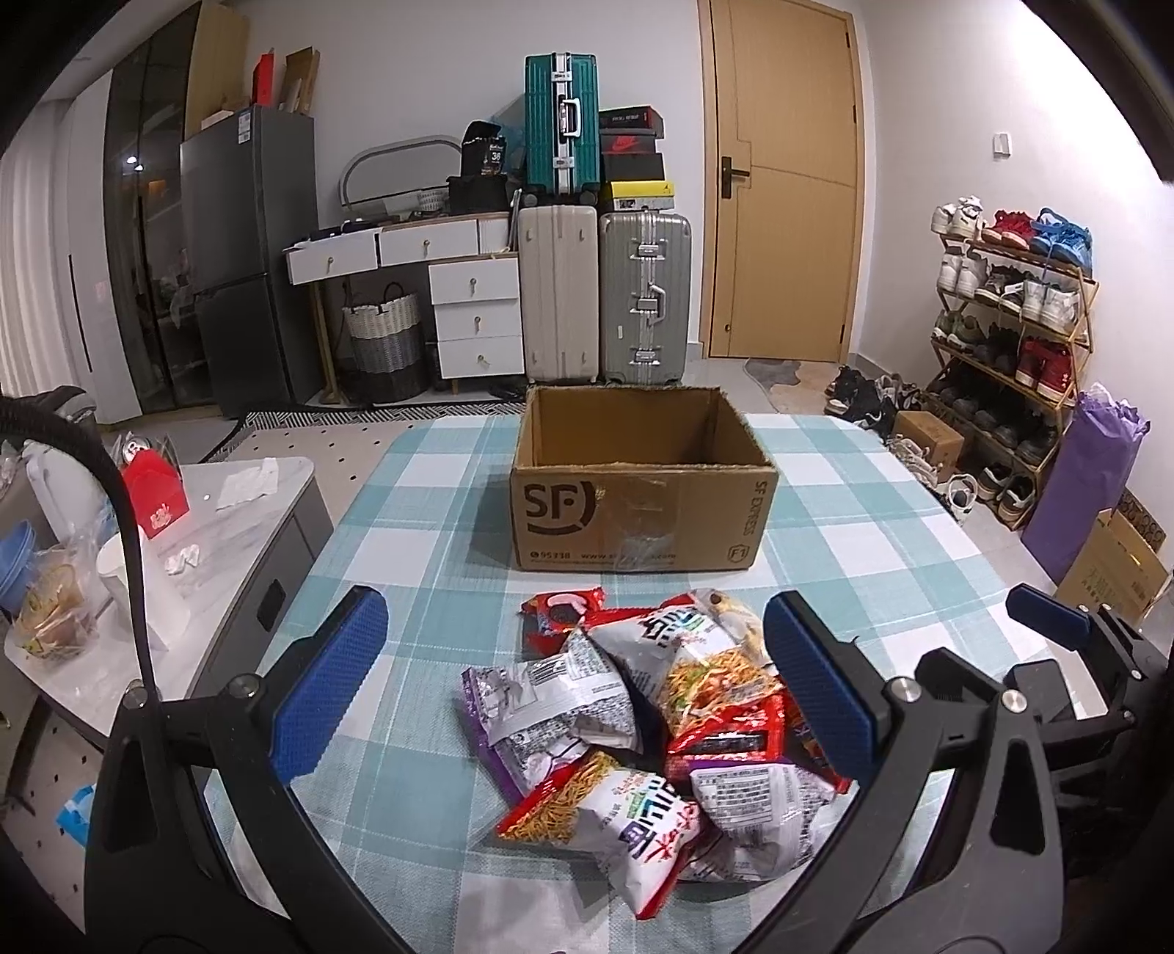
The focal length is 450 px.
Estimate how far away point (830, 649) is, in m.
0.08
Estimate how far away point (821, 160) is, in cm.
176.8
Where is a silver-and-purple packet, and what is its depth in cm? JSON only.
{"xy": [551, 705], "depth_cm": 21.4}
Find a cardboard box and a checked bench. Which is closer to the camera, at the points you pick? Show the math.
Cardboard box: pixel (637, 485), depth ≈ 33.6 cm
Checked bench: pixel (866, 544), depth ≈ 39.2 cm
Depths: 33.6 < 39.2
Closer to the camera: cardboard box
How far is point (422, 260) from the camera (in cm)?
165.4
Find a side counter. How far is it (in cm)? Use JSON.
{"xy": [243, 514], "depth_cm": 60.8}
